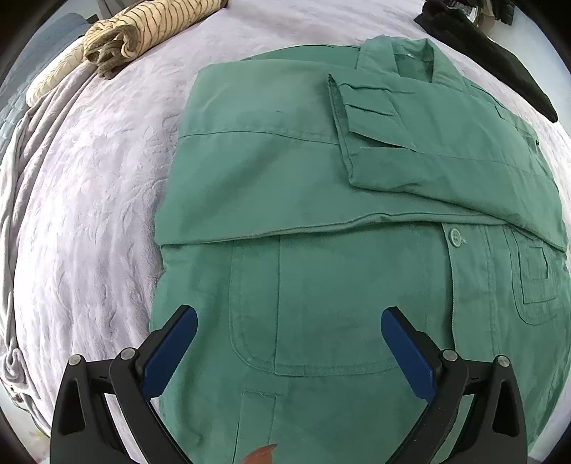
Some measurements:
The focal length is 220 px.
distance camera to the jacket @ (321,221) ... 18 centimetres
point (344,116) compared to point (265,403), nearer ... Point (265,403)
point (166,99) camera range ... 24 centimetres
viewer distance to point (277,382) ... 15 centimetres
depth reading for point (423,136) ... 20 centimetres
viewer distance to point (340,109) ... 21 centimetres
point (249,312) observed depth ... 17 centimetres
